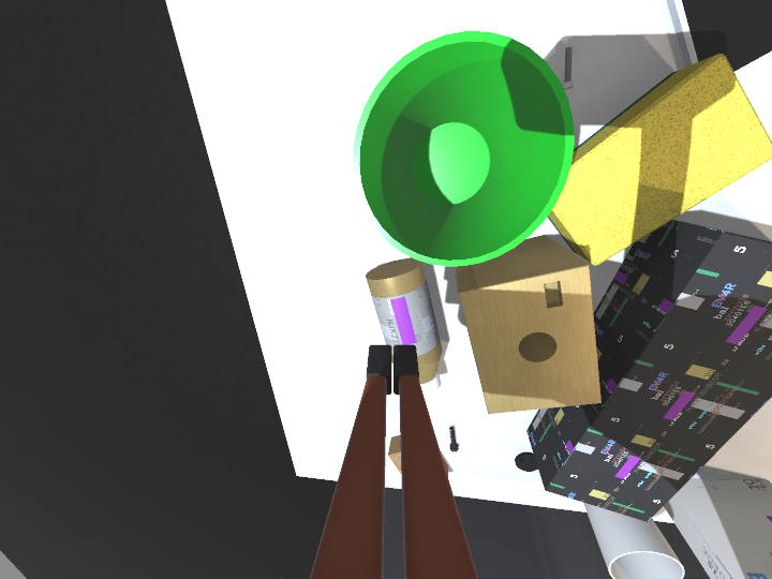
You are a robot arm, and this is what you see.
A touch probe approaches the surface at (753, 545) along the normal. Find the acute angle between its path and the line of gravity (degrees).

90

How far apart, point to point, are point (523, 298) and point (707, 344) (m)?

0.117

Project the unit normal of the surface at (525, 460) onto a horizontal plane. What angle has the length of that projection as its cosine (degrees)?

88

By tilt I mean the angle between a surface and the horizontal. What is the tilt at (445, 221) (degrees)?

83

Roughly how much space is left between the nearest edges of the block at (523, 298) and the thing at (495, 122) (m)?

0.029

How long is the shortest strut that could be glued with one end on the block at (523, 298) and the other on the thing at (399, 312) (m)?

0.024

